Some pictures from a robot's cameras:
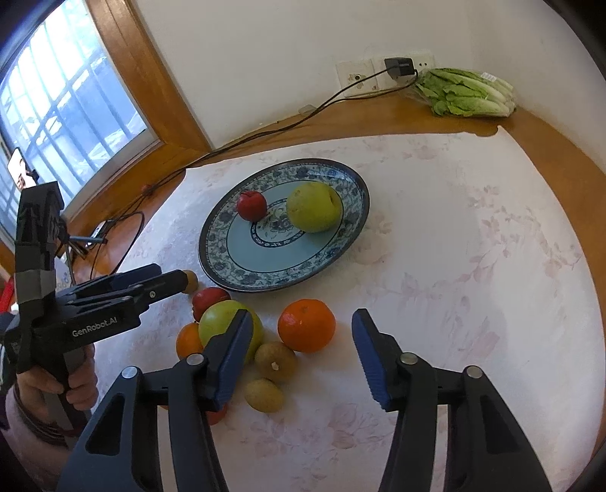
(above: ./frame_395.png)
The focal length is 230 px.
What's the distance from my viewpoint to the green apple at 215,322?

I'd estimate 0.136 m.

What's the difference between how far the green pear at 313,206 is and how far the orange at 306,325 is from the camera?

That's about 0.048 m.

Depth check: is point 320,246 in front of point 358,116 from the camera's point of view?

Yes

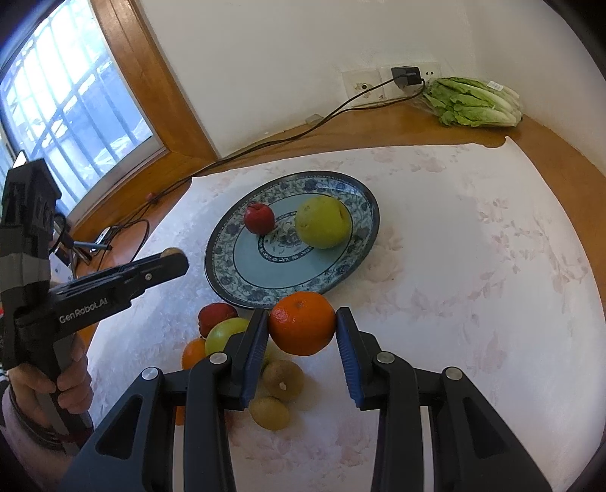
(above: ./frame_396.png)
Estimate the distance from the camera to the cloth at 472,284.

I'd say 0.139 m.

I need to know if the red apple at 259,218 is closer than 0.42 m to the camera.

Yes

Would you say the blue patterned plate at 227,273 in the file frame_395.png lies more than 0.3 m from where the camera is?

No

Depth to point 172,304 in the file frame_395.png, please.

0.215 m or so.

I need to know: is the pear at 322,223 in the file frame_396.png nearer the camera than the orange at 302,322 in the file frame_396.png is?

No

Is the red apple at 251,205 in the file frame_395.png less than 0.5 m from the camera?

Yes

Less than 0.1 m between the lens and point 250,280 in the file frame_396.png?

No

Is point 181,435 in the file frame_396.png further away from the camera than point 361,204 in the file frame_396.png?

No

